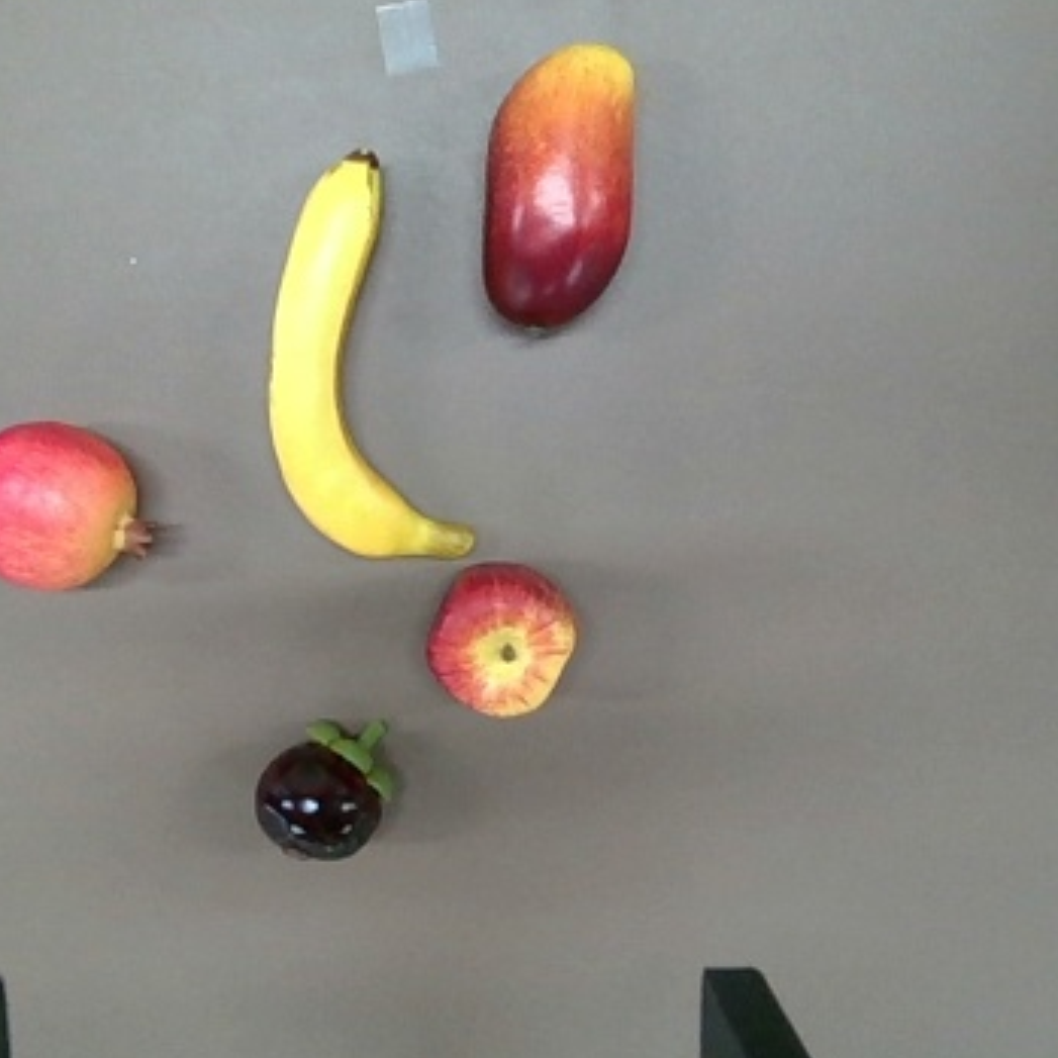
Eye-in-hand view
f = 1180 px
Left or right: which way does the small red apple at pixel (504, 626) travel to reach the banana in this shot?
left

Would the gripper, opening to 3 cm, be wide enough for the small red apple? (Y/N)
N.

